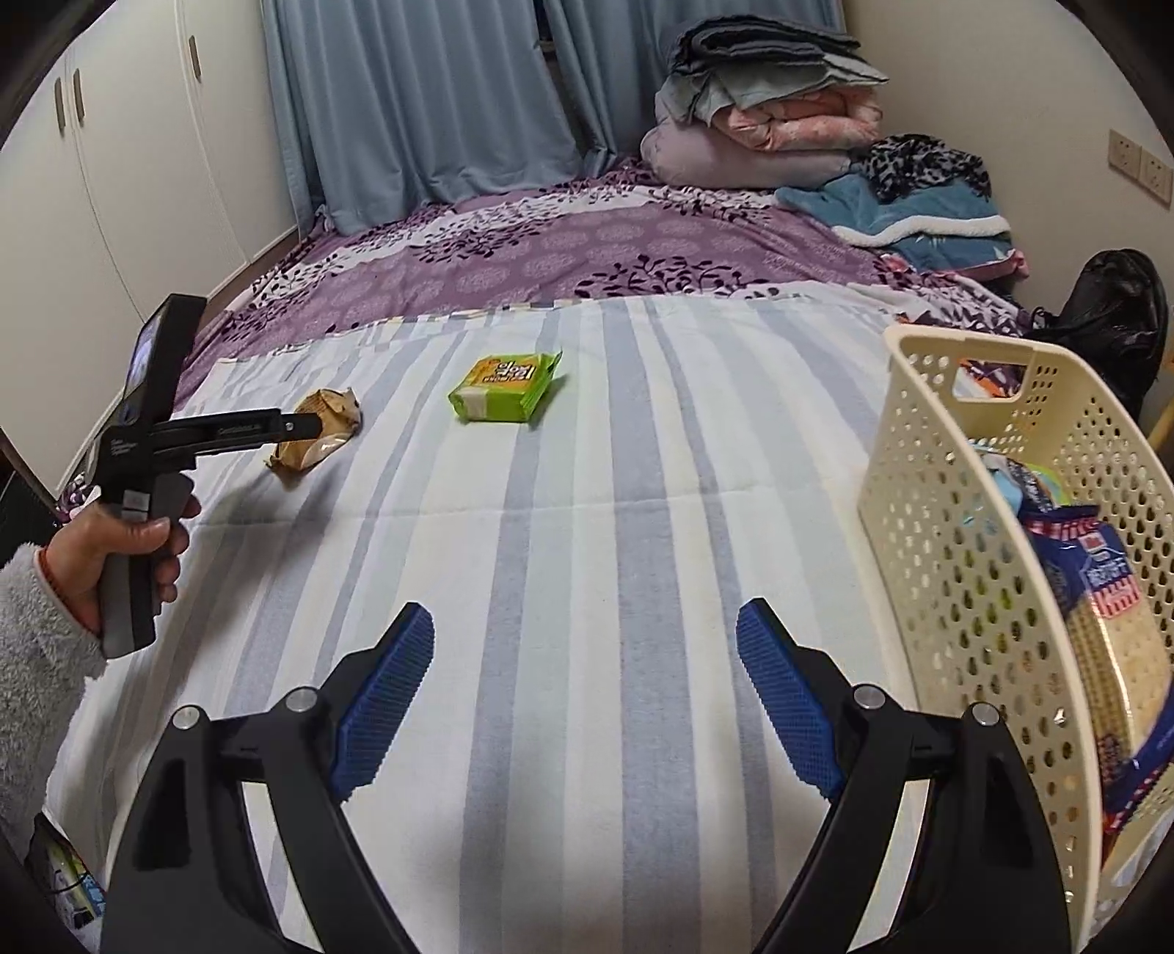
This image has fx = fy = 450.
With respect to the cream perforated basket at (931, 468), where is the green packet at (507, 385) in depth from the camera: farther or closer? Farther.
Which horizontal direction does the green packet at (507, 385) take toward the cream perforated basket at (931, 468) in this image, right or left? Right.
Is the measured width of the green packet at (507, 385) above 3.1 centimeters? (yes/no) Yes.
